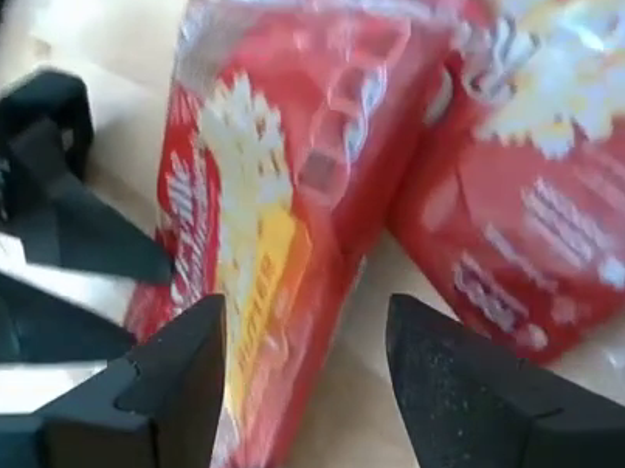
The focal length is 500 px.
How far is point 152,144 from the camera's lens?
225 mm

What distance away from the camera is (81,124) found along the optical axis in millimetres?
235

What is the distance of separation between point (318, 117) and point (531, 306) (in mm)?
67

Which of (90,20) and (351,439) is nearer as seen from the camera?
(351,439)

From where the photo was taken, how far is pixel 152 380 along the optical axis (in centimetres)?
6.6

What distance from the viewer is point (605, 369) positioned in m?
0.111

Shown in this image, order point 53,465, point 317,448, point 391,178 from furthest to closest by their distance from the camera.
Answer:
point 317,448
point 391,178
point 53,465

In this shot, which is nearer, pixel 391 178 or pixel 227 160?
pixel 391 178

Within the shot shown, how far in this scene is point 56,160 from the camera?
20.2 cm

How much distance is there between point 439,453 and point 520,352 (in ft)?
0.129

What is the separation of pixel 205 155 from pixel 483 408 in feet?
0.408

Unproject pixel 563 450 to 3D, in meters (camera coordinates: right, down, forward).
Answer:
(0.026, 0.023, 0.056)

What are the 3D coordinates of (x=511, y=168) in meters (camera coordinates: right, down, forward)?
(0.043, -0.015, 0.115)

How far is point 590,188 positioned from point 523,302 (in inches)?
1.05

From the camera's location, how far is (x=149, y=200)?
226 mm

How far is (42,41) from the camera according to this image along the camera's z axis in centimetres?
30.8

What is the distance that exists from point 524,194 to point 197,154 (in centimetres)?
10.5

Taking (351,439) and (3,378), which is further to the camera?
(3,378)

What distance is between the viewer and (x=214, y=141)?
0.162 m

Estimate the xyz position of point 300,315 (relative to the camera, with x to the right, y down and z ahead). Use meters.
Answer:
(-0.004, 0.023, 0.140)

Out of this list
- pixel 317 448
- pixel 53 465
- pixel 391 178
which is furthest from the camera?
pixel 317 448

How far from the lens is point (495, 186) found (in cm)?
11.6
